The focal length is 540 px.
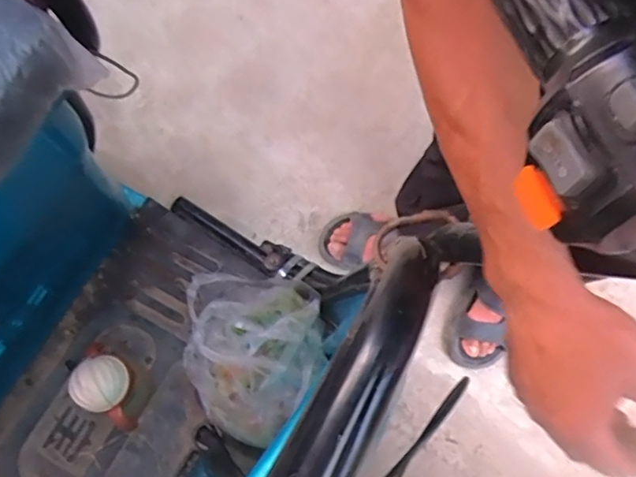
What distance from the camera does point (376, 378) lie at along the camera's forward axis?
0.321m

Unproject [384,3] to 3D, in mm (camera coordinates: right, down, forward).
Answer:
(143, -509, 1172)

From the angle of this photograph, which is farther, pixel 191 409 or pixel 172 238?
pixel 172 238

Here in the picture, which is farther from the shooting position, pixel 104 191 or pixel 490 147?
pixel 104 191

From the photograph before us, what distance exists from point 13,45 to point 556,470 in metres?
1.141

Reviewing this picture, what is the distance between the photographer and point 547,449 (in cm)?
107.3

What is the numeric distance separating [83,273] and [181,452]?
31.1cm

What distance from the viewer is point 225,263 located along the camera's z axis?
2.843 feet

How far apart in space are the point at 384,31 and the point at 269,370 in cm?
80.0

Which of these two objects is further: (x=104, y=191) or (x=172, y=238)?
(x=172, y=238)

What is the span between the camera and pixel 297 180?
1.174 meters

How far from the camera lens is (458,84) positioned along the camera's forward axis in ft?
1.123

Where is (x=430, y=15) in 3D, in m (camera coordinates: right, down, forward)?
(0.071, -0.141, 0.344)

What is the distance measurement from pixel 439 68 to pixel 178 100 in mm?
963

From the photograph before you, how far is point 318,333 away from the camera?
783mm

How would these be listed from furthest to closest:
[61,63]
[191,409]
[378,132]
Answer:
[378,132] > [191,409] > [61,63]

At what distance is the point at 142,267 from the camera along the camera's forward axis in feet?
2.855

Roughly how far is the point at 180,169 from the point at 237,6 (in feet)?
1.342

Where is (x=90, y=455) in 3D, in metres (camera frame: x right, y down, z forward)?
(-0.330, 0.314, 0.767)

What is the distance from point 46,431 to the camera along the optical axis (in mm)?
779

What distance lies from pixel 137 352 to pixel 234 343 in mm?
161

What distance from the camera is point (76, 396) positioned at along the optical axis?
0.657m

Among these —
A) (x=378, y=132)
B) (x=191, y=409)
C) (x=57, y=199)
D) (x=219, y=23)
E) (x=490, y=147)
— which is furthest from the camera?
(x=219, y=23)
